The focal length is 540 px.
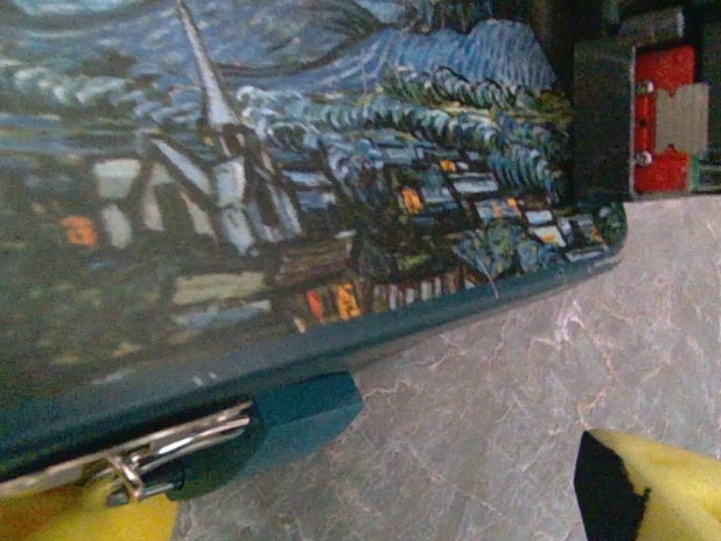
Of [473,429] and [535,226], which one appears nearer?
[535,226]

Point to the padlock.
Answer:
(138, 467)

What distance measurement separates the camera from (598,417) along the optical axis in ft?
0.607

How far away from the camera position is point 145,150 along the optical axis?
0.163ft

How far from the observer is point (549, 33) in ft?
0.335

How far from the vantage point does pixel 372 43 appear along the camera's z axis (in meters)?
0.072

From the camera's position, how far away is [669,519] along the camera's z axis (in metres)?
0.065

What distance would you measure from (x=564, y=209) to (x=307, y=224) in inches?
1.79

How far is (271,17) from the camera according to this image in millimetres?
63

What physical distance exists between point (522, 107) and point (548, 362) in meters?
0.118

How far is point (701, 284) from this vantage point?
274mm

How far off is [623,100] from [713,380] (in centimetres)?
21.8

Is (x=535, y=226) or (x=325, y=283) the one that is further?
(x=535, y=226)

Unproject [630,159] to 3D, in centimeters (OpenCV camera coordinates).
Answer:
(3.9, -1.6, 7.6)

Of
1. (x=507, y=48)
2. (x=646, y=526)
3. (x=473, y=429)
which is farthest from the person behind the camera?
(x=473, y=429)

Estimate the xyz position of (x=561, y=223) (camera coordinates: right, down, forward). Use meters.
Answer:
(0.030, -0.007, 0.080)

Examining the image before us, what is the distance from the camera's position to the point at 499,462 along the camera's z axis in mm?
153

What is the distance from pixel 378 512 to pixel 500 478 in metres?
0.042
